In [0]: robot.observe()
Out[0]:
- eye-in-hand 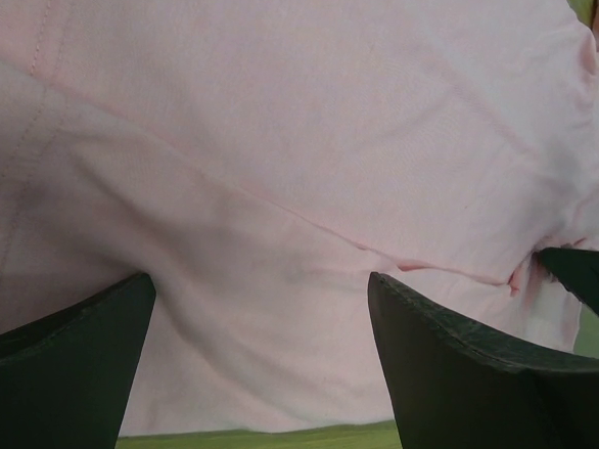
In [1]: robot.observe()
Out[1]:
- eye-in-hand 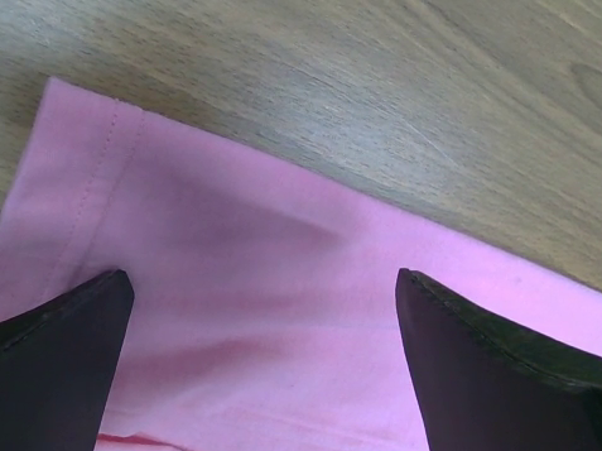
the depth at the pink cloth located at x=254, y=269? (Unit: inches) approx. 6.4 in
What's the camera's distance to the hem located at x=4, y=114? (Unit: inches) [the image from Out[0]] approx. 4.6 in
